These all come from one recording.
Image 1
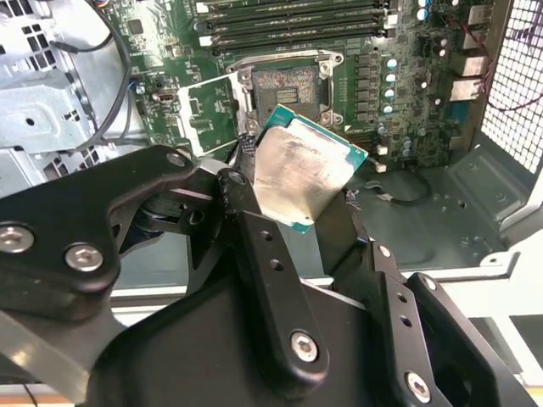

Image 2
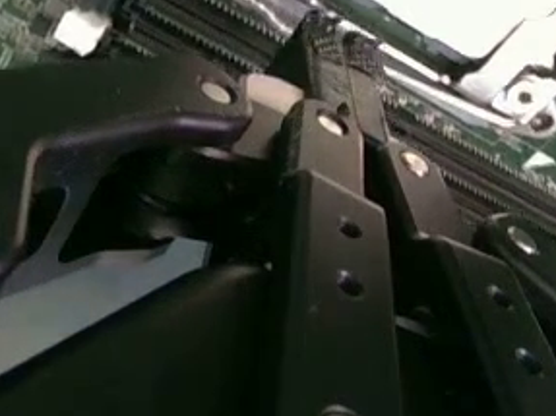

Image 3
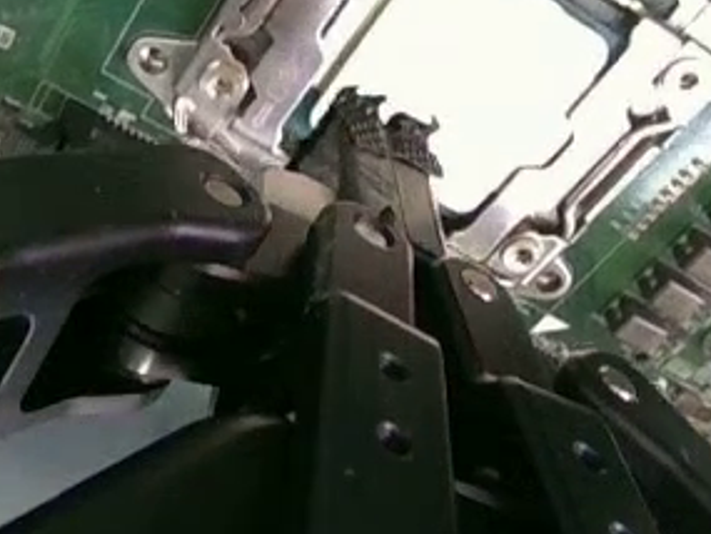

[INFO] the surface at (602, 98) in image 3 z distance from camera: 7in.
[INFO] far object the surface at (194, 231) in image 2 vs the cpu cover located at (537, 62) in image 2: The cpu cover located at (537, 62) in image 2.
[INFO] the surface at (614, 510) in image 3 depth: 4in.
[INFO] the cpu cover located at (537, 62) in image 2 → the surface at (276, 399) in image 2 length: 5in.
